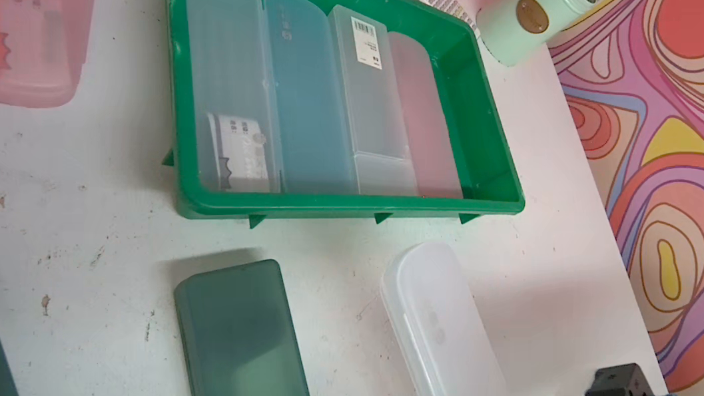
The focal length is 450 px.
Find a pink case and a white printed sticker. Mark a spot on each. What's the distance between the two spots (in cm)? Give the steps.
Pink case: pixel (6, 31), depth: about 27.9 cm
White printed sticker: pixel (237, 134), depth: about 33.3 cm
Gap across the image: about 13.6 cm
Depth gap = 33.3 - 27.9 = 5.4 cm
Straight-line distance = sqrt(gap across the image^2 + depth gap^2) = sqrt(13.6^2 + 5.4^2) = 14.6 cm
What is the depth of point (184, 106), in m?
0.29
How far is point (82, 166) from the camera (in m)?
0.29
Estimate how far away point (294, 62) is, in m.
0.42
